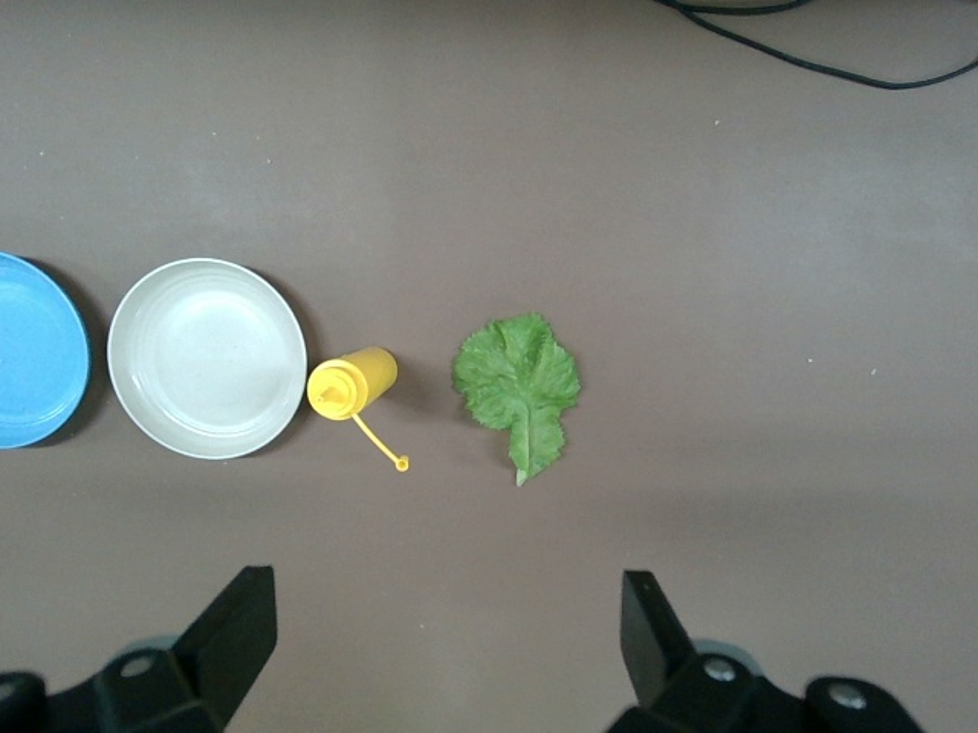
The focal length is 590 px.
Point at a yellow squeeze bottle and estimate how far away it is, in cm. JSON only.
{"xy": [347, 382], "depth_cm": 44.6}
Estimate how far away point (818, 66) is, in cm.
54.5
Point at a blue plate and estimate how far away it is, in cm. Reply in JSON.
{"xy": [46, 358], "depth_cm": 59.3}
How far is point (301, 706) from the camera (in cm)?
65.0
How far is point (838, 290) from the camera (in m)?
0.574
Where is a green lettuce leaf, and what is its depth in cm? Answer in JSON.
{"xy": [517, 381], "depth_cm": 57.8}
